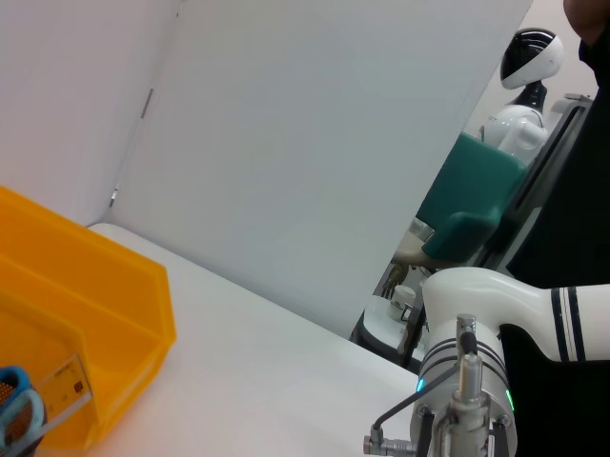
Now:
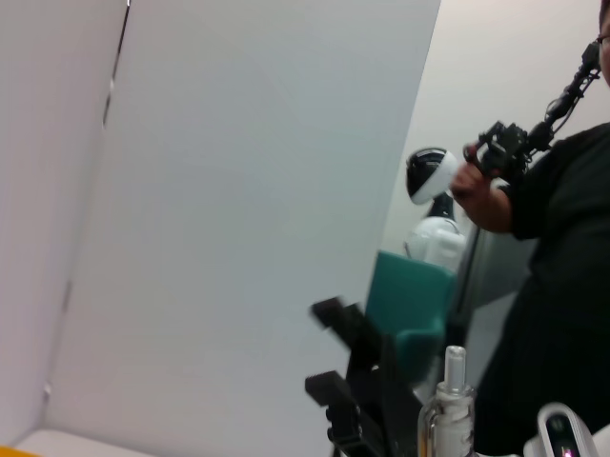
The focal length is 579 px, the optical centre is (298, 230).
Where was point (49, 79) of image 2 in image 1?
out of view
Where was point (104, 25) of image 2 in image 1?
out of view
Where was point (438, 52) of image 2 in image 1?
out of view
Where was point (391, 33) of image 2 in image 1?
out of view
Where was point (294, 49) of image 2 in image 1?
out of view
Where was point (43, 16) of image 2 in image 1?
out of view
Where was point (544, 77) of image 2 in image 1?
out of view
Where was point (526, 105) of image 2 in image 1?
out of view
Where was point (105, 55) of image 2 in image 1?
out of view
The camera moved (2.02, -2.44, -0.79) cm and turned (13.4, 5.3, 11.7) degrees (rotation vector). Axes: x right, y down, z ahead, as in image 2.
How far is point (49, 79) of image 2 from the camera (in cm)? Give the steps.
Same point in image 1: out of view, so can't triangulate
Estimated depth ≈ 61.5 cm
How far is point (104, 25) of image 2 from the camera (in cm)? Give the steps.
Same point in image 1: out of view, so can't triangulate
Estimated depth ≈ 70.0 cm
